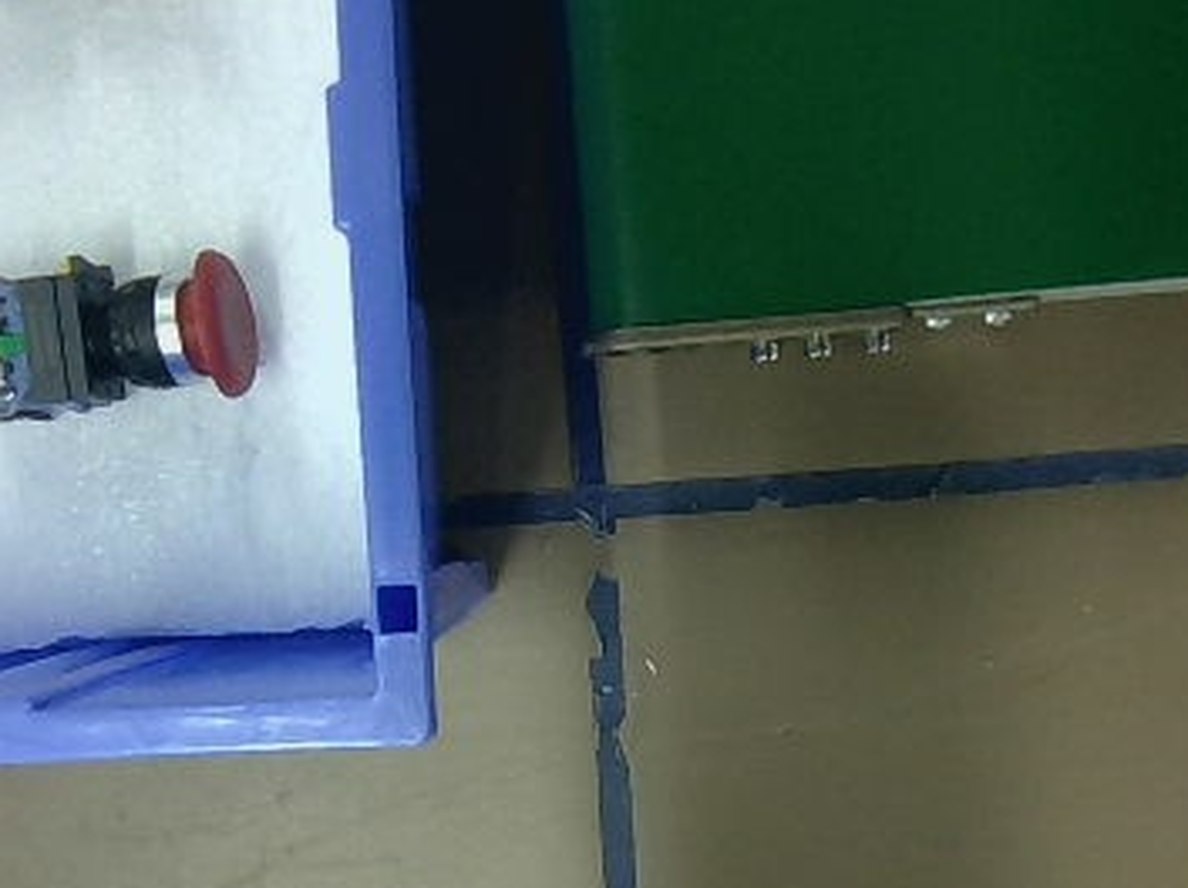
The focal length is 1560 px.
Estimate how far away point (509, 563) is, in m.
0.471
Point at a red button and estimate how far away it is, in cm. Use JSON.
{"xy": [220, 331], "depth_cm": 41.5}
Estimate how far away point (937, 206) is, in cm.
39.3
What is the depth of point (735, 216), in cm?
39.4
